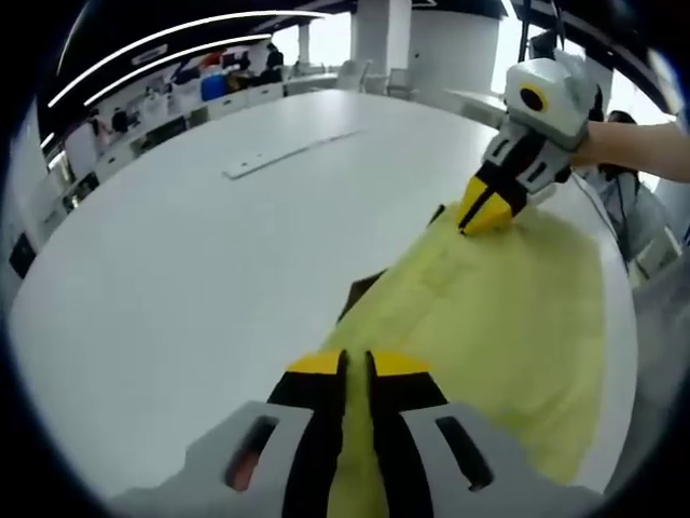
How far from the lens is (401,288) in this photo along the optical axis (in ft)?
0.491

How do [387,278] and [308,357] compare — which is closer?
[308,357]

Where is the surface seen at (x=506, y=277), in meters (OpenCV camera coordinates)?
(0.119, 0.019, 0.151)

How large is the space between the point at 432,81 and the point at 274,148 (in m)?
5.148

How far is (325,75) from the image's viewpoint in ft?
8.426

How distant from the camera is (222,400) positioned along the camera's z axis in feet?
0.319

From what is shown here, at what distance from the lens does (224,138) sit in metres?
0.416

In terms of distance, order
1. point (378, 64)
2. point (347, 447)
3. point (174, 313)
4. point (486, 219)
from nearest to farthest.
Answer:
point (347, 447), point (174, 313), point (486, 219), point (378, 64)

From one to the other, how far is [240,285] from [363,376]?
11.0 cm

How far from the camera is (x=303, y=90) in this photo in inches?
104.98

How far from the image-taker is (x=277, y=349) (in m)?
0.125

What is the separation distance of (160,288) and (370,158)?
302 mm

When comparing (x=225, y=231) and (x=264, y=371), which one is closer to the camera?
(x=264, y=371)

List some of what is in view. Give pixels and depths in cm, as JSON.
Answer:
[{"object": "pale yellow garment", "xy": [507, 314], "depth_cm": 13.0}, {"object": "dark strip", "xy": [359, 294], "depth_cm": 14.2}, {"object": "long thin pale strip", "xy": [289, 154], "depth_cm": 31.8}, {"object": "white table", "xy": [184, 248], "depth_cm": 18.0}]

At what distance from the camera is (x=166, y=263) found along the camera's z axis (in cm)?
16.6

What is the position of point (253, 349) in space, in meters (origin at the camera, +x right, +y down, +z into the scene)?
(-0.062, 0.059, 0.123)

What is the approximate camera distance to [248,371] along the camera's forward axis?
4.44 inches

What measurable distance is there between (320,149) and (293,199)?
14.6cm
